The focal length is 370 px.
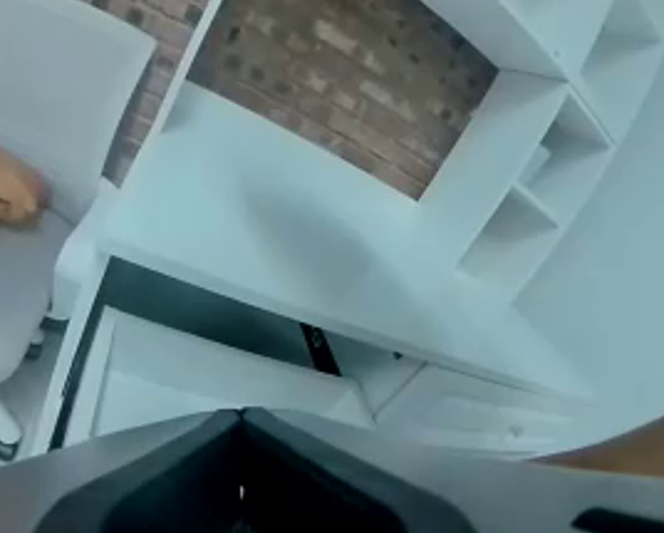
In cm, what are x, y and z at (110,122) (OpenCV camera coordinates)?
(-43.6, -29.0, 63.1)

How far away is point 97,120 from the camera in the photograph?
62.1 centimetres

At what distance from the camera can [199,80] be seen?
750 mm

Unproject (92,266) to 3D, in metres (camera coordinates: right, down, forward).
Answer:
(-0.195, 0.003, 0.270)

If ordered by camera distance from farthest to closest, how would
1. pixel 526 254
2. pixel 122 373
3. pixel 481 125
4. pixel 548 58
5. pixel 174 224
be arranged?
pixel 526 254, pixel 481 125, pixel 548 58, pixel 122 373, pixel 174 224

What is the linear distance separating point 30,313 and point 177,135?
0.39 m

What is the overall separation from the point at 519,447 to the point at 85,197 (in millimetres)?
987

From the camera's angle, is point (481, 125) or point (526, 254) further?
point (526, 254)

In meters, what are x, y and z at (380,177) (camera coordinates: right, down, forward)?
(0.140, -0.248, 1.054)

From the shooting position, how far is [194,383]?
16.88 inches

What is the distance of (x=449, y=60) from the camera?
3.067 ft

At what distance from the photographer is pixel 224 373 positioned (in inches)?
17.08

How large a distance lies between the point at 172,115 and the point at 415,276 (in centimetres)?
54.7

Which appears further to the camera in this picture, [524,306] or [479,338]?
[524,306]

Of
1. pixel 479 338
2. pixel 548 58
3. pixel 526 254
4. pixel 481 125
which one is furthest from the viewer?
pixel 526 254

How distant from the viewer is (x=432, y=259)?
859mm

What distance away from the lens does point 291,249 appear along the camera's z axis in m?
0.45

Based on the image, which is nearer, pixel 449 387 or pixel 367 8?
pixel 449 387

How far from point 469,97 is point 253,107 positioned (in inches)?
24.23

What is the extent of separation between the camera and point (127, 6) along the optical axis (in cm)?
60.8

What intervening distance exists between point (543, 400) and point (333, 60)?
824 millimetres

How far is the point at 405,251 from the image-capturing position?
0.77m

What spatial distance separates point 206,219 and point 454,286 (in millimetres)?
551
